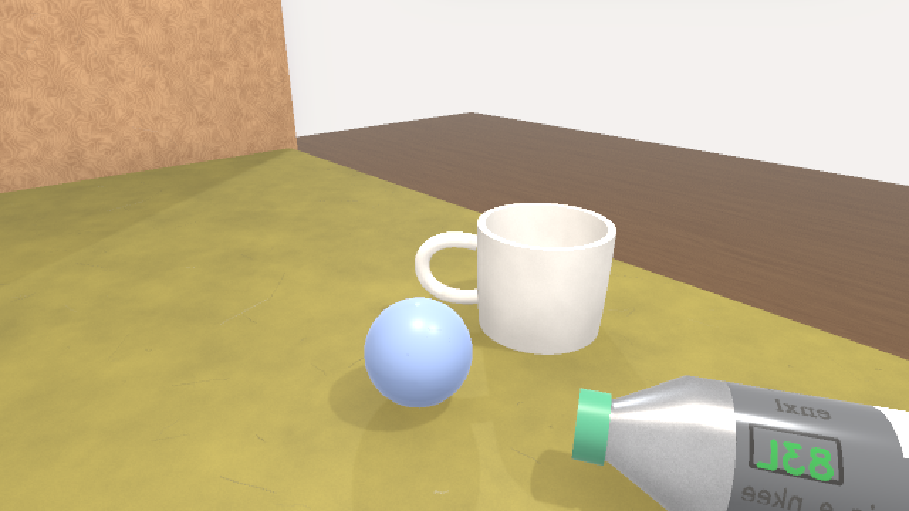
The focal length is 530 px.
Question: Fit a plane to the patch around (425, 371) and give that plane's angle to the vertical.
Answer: approximately 14 degrees

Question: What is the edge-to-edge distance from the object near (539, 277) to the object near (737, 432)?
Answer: approximately 78 mm

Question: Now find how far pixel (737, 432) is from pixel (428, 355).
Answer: approximately 131 mm

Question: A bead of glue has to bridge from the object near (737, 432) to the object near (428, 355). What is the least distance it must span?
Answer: approximately 58 mm

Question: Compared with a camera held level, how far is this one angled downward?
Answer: approximately 24 degrees

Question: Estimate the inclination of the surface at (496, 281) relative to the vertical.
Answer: approximately 2 degrees

